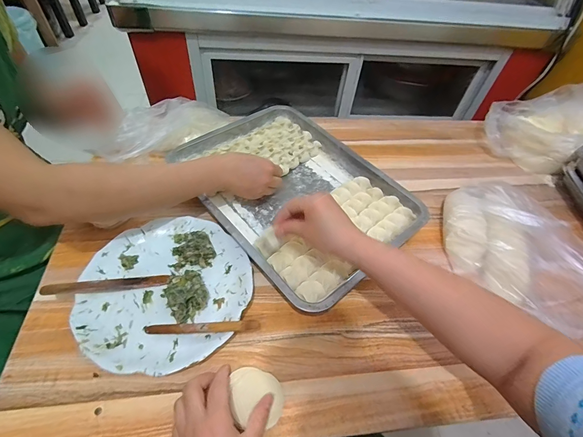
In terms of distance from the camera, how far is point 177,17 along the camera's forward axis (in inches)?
30.73

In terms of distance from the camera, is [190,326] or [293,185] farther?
[293,185]

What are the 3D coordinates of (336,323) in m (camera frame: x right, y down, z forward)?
(0.062, 0.143, 0.422)

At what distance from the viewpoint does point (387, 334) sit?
420 millimetres

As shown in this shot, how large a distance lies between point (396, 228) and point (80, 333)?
455 mm

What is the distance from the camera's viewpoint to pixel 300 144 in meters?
0.629

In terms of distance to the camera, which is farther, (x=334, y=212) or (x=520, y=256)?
(x=520, y=256)

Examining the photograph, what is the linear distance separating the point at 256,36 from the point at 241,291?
29.18 inches

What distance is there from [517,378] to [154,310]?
0.410 metres

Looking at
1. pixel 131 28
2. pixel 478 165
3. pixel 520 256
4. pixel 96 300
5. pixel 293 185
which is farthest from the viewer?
pixel 131 28

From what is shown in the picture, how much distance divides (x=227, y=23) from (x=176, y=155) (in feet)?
1.571

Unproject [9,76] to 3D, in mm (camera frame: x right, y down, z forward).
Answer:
(-435, -219, 479)

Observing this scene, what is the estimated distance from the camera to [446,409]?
1.212 ft

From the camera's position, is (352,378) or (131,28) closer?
(352,378)

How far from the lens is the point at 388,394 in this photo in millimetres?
374

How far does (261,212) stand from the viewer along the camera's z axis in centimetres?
52.9

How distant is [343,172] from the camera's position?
0.601 metres

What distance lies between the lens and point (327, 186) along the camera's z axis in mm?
582

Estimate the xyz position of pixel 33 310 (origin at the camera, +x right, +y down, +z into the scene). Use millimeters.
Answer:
(-335, 120, 403)

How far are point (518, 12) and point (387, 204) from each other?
885 mm

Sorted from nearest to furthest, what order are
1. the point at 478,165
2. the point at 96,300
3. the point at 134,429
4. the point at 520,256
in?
1. the point at 134,429
2. the point at 96,300
3. the point at 520,256
4. the point at 478,165

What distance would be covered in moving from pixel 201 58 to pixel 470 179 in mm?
736

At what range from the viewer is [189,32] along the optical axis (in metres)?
0.802
